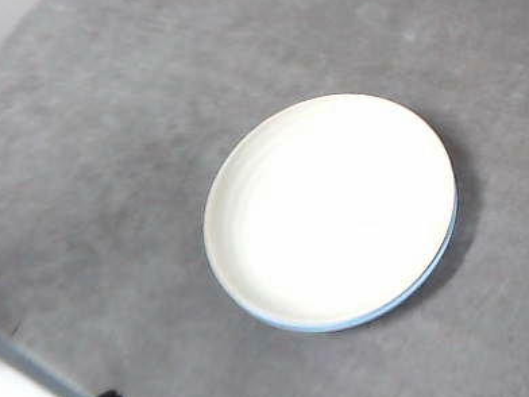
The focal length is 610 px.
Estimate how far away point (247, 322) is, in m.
0.483
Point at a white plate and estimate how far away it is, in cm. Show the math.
Location: (331, 209)
Edge pixels: (239, 304), (423, 120)
Size in the image = sqrt((423 - 239)^2 + (304 - 120)^2) = 260 px
True size: about 20.0 cm
Depth = focal length * true size / size in the image = 610 * 20.0 / 260 = 46.9 cm
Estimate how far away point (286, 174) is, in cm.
52.1
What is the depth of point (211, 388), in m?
0.467
